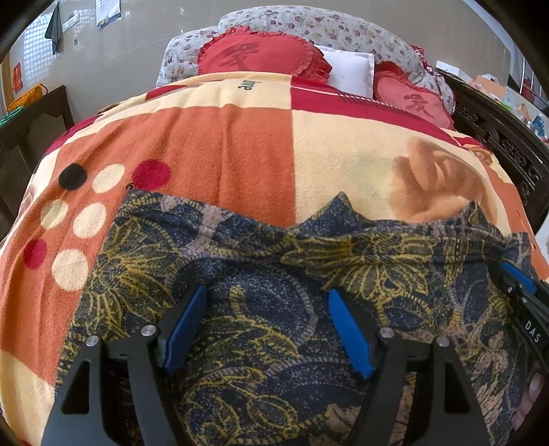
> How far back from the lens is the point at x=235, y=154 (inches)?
about 5.6 in
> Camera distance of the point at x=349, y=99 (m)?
about 0.240 m
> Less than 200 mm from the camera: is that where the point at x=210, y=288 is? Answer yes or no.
yes
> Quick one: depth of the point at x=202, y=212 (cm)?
about 11.3 cm
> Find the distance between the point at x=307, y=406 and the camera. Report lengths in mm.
about 66 mm
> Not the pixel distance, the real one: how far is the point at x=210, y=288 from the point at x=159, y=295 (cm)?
about 2.7 cm
